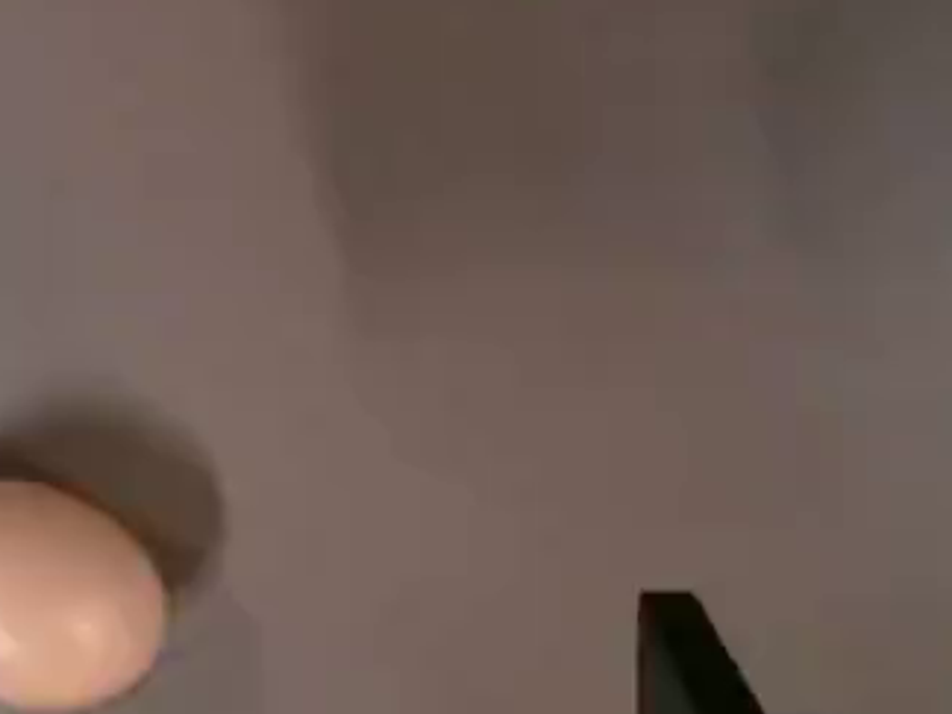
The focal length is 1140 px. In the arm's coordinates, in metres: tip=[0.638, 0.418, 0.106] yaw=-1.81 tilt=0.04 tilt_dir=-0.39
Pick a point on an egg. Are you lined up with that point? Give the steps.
Egg: at (27, 589)
Going straight down, the gripper lands at: (337, 421)
Error right in the image ≈ -0.061 m
Error up in the image ≈ -0.024 m
Image right, in the arm's axes = (cos(yaw), sin(yaw)) = (cos(-1.81), sin(-1.81)) = (-0.237, -0.972)
Image up, in the arm's axes = (-sin(yaw), cos(yaw)) = (0.972, -0.237)
Move = error right × image right + error up × image up = -0.061 × (-0.237, -0.972) + (-0.024) × (0.972, -0.237) = (-0.009, 0.065) m
Goal = tip + move = (0.638, 0.418) + (-0.009, 0.065) = (0.629, 0.483) m
Length of the move = √((-0.009)² + 0.065²) = 0.066 m
Lined up (within 0.02 m)? 0.066 ≥ 0.02, so no
